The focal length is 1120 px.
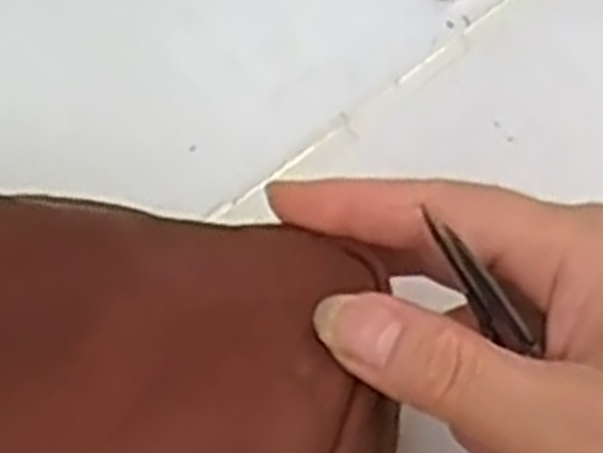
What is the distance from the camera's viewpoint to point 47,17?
0.418 m

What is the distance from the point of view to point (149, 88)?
39.5 centimetres

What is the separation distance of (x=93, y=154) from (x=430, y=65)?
118 mm

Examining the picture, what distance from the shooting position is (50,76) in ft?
1.309

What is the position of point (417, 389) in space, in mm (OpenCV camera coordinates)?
(25, 35, 244)

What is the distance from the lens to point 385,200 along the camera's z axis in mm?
270

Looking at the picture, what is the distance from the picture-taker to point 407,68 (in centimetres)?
38.8

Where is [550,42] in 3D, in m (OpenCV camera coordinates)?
(0.088, -0.065, 0.386)

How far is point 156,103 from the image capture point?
1.278ft

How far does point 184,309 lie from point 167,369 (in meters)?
0.014

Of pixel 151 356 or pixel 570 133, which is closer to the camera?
pixel 151 356

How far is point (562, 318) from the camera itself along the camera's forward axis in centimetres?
24.2

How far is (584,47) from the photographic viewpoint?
15.14 inches

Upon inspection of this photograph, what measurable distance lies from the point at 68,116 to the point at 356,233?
0.490 ft

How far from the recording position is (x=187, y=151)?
0.376 meters

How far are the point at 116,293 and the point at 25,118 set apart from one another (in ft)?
0.487

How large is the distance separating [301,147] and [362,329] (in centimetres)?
13.4

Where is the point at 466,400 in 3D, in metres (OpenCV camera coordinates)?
(0.035, 0.037, 0.238)

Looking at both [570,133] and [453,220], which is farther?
[570,133]

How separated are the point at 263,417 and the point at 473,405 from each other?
46 millimetres
